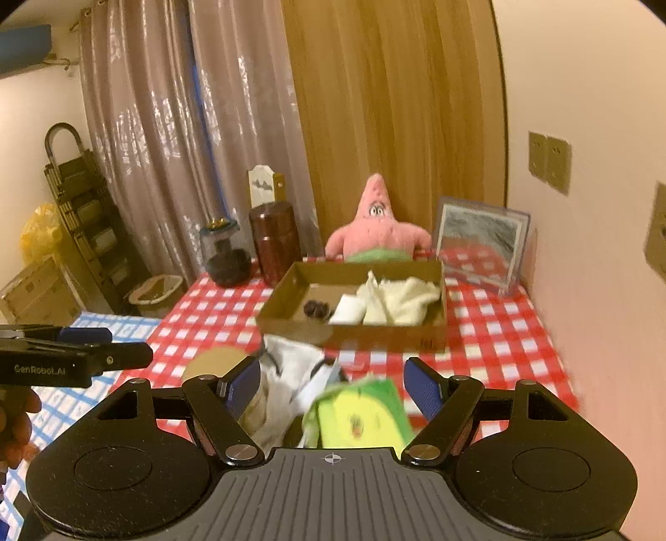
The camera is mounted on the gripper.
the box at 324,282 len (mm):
353
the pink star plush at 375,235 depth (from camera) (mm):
652
